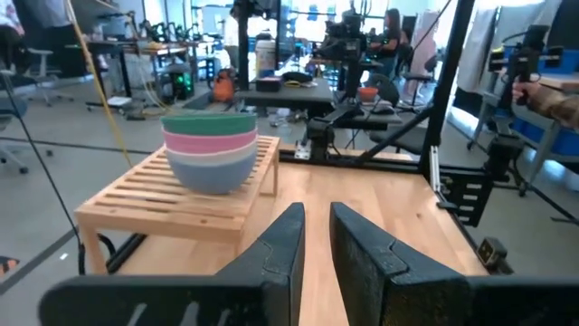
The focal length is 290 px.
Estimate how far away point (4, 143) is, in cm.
302.4
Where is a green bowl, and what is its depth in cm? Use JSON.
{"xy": [212, 123], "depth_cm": 40.1}
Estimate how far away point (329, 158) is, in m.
1.034
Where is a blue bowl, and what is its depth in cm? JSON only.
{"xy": [210, 179], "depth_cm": 43.7}
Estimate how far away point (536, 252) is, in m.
2.075
